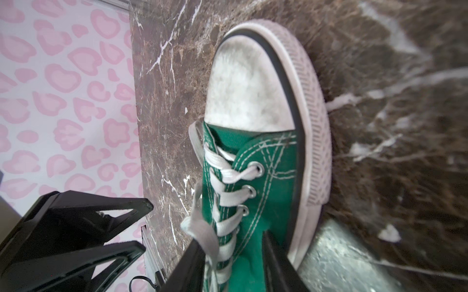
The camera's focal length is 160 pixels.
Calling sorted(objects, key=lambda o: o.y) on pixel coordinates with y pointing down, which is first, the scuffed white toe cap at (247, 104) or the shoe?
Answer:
The scuffed white toe cap
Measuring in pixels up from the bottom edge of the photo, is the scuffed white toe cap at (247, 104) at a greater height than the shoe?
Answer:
Yes
